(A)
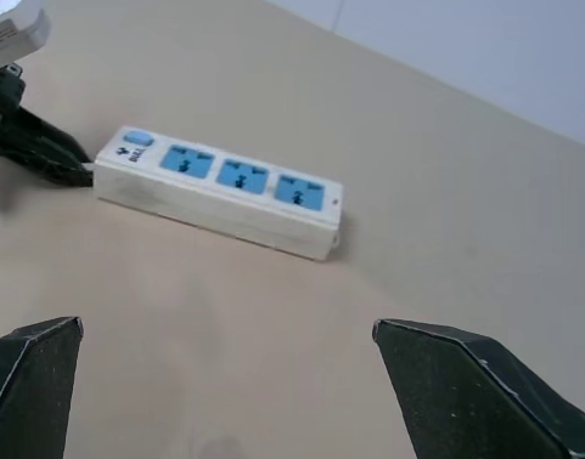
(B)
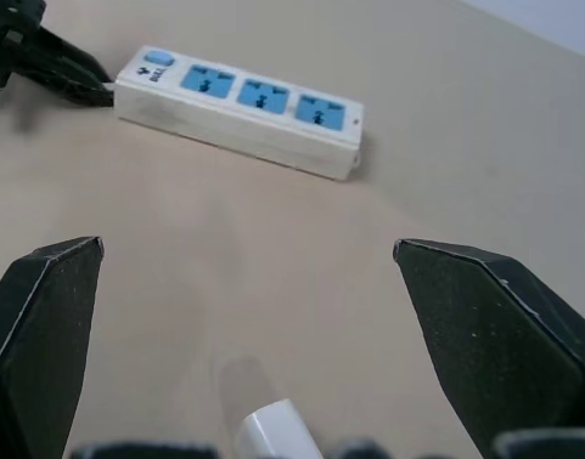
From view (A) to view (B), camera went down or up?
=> down
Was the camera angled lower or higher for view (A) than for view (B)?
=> higher
